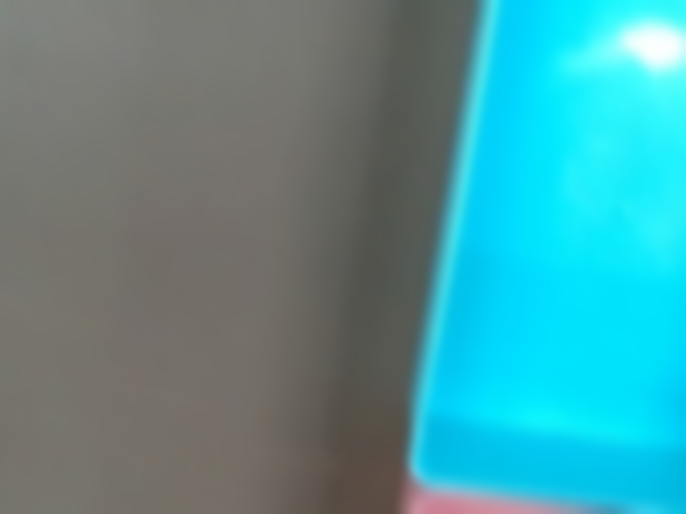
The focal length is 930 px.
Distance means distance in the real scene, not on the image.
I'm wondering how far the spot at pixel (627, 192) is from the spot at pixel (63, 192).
35.2 cm.

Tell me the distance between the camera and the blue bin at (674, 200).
58.6 cm.

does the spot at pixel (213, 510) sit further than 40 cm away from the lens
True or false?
True.

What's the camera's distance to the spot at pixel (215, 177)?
57.5 cm.

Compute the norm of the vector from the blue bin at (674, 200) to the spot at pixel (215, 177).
28.8 cm.

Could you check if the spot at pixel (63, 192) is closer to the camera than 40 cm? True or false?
False.

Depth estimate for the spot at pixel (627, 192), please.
58.5 cm.

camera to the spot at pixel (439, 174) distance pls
57.8 cm.

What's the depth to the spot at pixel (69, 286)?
58.2 cm.

